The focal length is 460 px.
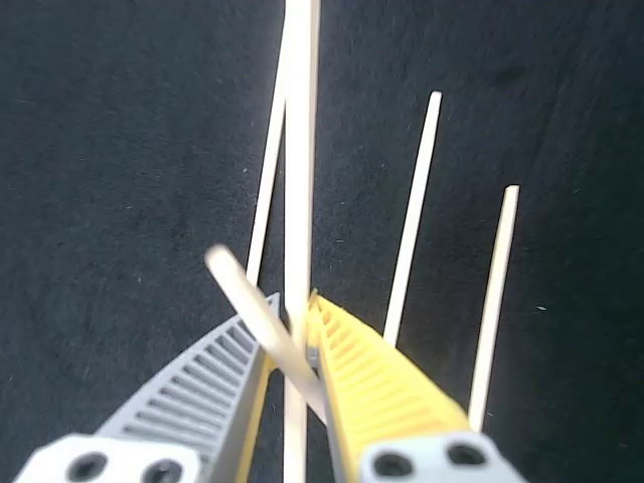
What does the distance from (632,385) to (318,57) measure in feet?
0.659

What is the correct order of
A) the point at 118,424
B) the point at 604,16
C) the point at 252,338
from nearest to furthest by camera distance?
the point at 118,424, the point at 252,338, the point at 604,16

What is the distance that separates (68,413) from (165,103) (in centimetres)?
15.7

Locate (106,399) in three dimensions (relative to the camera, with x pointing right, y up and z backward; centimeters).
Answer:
(-9.9, -8.0, -22.3)

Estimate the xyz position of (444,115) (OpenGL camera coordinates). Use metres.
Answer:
(0.059, 0.053, -0.202)

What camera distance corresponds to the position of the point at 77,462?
7.2cm

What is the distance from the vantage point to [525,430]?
0.205 metres

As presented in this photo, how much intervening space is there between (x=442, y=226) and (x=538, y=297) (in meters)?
0.052

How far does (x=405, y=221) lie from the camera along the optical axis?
20.6 cm

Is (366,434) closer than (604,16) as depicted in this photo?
Yes

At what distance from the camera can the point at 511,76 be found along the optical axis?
199 millimetres

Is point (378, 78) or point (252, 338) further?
point (378, 78)

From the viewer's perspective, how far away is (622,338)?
0.657 ft

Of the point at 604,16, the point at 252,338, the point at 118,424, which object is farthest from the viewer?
the point at 604,16

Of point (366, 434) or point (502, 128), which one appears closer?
point (366, 434)

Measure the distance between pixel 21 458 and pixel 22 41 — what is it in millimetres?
204

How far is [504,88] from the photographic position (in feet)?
0.655

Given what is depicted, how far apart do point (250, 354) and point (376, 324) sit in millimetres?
114

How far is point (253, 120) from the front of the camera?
0.690 feet

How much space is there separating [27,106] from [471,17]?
8.20 inches

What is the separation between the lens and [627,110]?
7.71 inches

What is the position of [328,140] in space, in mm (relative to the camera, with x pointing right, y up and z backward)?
(8, 43, -207)

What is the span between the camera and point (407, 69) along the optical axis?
0.203 metres
